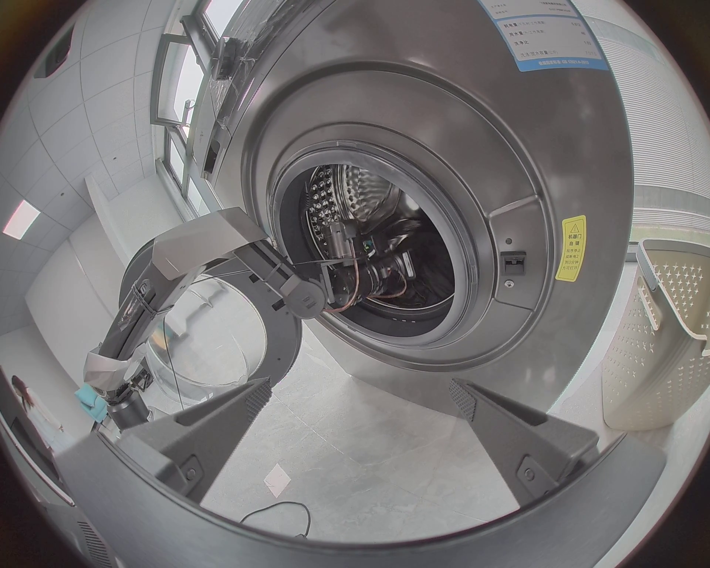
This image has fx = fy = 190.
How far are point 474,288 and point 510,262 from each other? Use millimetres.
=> About 43 mm.
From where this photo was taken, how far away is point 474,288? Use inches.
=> About 6.6 in.
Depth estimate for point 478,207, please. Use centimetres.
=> About 12.5 cm.
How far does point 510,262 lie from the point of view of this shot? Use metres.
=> About 0.132 m.
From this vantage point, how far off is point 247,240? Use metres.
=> About 0.211 m.
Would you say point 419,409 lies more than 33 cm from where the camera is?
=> Yes.
